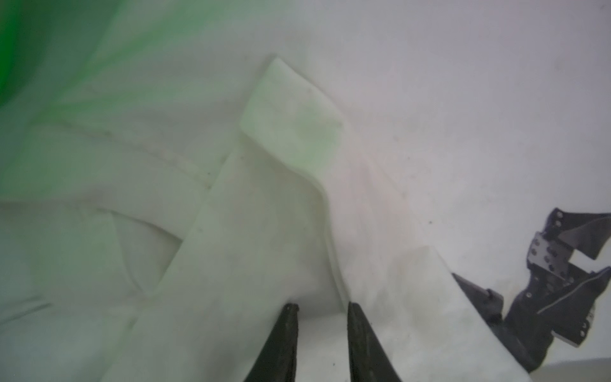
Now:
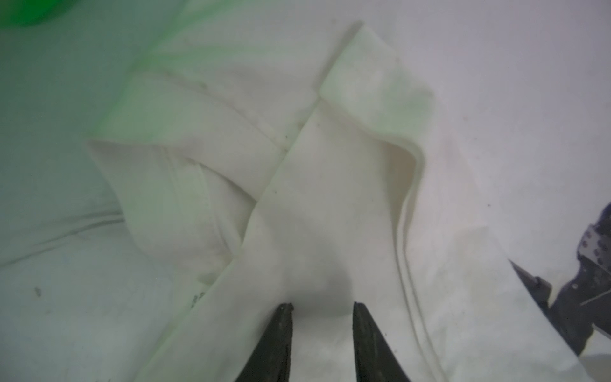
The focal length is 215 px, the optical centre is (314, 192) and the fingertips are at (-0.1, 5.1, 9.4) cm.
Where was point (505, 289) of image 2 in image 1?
[448, 308]
